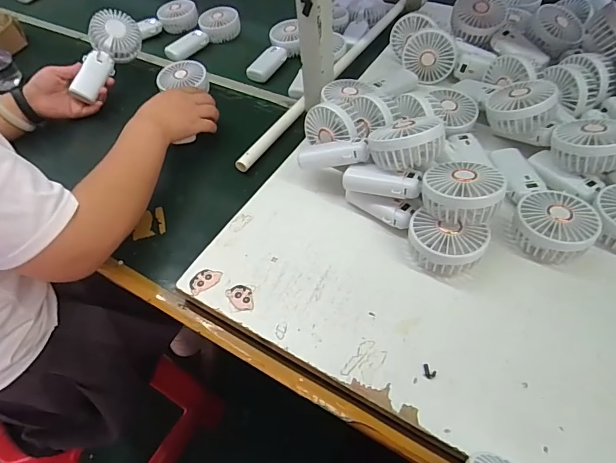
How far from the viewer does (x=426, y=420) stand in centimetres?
38.9

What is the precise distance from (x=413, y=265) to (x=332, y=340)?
0.137 m

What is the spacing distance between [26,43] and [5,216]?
78.1 centimetres

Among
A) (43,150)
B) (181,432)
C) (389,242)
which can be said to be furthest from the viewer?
(181,432)

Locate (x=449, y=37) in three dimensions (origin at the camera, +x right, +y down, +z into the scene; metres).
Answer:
(0.233, -0.319, 0.687)

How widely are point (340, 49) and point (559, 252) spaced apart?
0.566m

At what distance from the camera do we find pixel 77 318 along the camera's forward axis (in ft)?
1.986

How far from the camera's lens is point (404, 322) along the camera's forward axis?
45.0 cm

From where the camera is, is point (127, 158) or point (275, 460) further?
point (275, 460)

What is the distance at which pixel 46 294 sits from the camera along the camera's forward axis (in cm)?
56.8

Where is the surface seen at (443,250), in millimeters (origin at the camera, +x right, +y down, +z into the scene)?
(148, 21, 458)

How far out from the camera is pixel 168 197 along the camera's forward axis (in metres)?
0.637

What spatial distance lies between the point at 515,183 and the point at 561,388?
0.257 metres

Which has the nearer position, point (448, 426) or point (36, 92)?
point (448, 426)

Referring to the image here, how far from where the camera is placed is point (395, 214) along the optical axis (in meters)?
0.509

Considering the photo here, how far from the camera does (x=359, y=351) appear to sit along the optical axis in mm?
433

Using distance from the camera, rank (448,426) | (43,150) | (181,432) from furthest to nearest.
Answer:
1. (181,432)
2. (43,150)
3. (448,426)

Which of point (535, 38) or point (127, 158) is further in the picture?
point (535, 38)

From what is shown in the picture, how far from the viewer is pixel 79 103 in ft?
2.485

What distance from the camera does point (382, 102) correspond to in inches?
22.06

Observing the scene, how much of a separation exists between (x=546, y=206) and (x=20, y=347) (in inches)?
27.01

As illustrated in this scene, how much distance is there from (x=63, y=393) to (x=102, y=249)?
270 millimetres

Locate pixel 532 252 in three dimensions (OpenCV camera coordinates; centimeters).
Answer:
(26.2, 2.5, 48.8)
